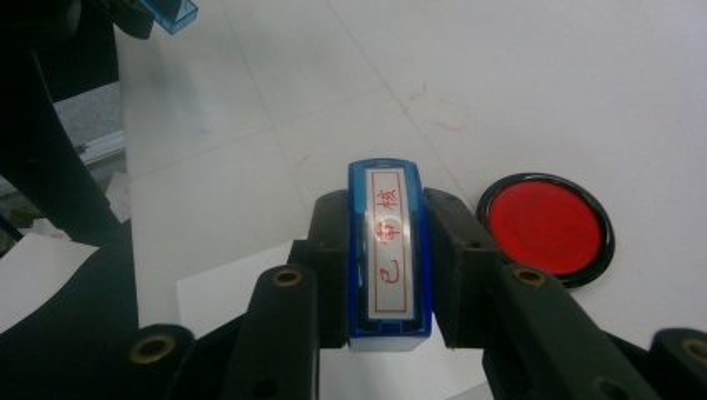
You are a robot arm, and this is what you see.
Work out which of the surface at x=184, y=35 and the stamp at x=389, y=254 is closer to the camera.
stamp at x=389, y=254

i need the depth for the surface at x=120, y=139
(in cm)
121.5

Tell me the distance between the camera and the surface at x=466, y=24. (in cm)
30.8

Which is farther from the spot the photo was taken from, the surface at x=97, y=145 or the surface at x=537, y=227?
surface at x=97, y=145

So how far away from us is the surface at x=227, y=50 in this picture? (in cm)
31.8

